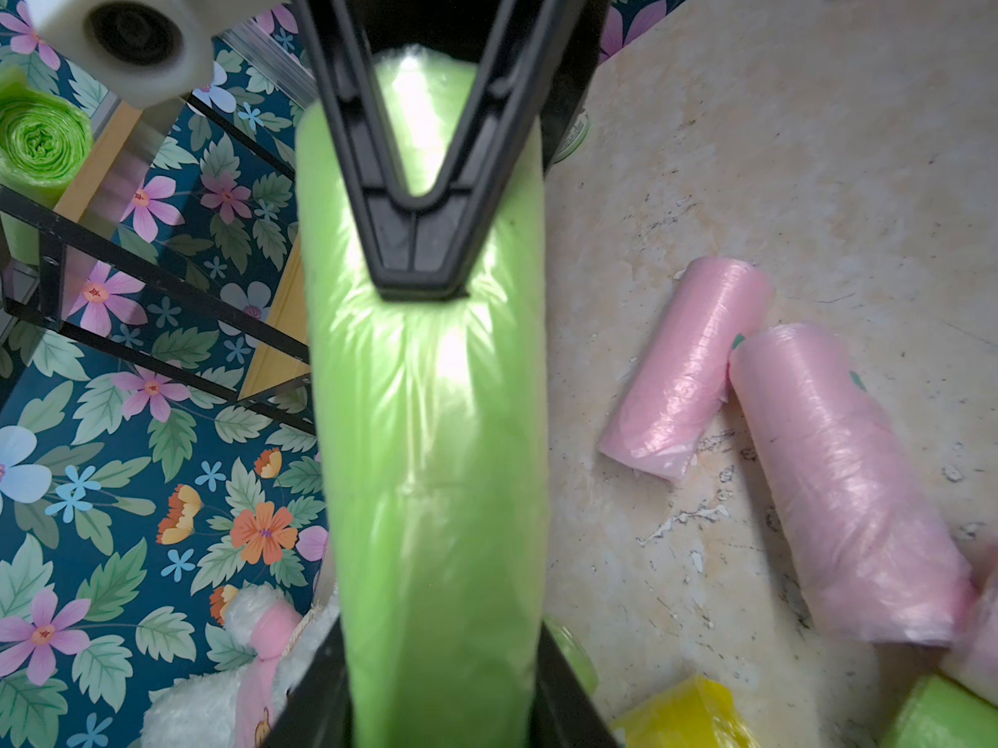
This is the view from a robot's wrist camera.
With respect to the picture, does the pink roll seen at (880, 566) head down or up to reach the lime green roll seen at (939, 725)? Down.
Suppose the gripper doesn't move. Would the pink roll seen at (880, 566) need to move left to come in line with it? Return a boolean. True
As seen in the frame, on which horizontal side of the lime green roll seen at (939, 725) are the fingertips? Left.
